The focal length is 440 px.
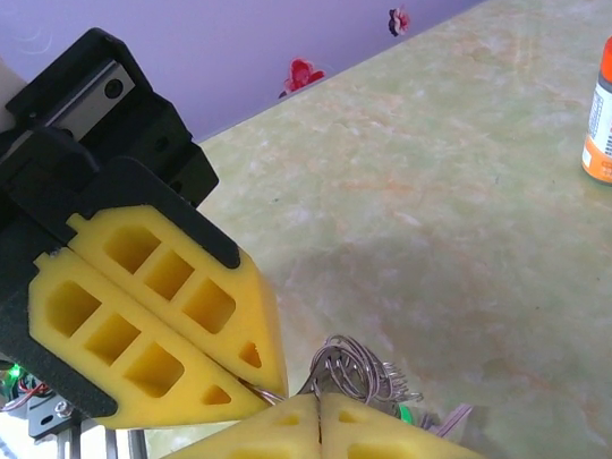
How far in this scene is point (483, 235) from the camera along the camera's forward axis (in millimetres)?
360

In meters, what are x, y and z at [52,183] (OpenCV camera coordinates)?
(-0.060, -0.011, 0.105)

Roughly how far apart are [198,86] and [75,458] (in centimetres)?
49.9

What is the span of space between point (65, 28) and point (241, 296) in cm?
58.4

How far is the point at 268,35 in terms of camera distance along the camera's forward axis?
645 mm

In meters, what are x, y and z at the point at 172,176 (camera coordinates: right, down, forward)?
(-0.046, -0.018, 0.155)

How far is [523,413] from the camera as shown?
0.260m

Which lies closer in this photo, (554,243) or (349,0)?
(554,243)

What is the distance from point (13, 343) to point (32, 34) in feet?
1.897

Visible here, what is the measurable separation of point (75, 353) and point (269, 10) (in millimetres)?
624

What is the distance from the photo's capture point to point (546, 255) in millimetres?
329

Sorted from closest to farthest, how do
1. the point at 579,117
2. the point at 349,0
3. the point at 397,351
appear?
the point at 397,351 < the point at 579,117 < the point at 349,0

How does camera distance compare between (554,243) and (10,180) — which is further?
(554,243)

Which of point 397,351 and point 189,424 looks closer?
point 189,424

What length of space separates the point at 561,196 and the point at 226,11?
48.2 centimetres

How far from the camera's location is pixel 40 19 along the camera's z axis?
53.3 cm

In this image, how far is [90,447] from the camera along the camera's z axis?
332 mm

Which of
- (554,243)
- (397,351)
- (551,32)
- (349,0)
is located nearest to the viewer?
(397,351)

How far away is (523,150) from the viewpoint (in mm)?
412

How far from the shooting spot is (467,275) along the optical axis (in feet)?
1.108

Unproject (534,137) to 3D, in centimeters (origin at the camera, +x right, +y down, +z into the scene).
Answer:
(21.8, -8.8, 41.9)

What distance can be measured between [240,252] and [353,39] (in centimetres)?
66.6

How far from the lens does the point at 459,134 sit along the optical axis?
0.455 metres
